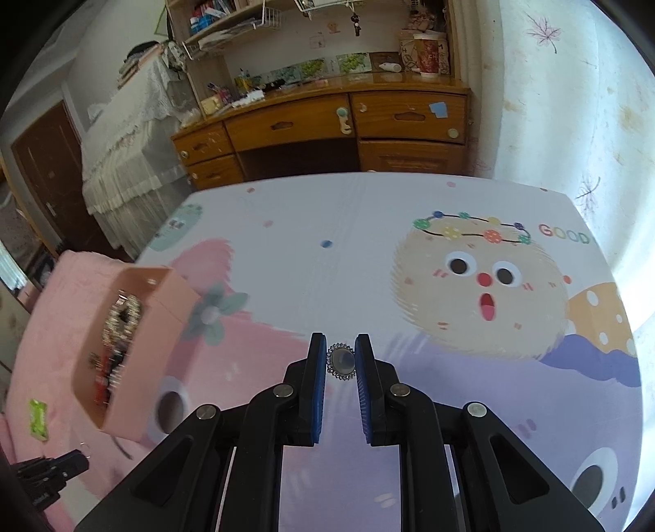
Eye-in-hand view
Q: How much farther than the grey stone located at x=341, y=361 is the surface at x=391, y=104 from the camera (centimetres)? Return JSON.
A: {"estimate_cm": 46}
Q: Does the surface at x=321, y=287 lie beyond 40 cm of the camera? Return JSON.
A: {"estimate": false}
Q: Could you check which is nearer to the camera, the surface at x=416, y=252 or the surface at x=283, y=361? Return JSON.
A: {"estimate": "surface at x=283, y=361"}
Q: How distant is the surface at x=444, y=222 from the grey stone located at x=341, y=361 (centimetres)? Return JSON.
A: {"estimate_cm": 19}
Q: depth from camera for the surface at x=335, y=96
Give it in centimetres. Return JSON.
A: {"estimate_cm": 60}
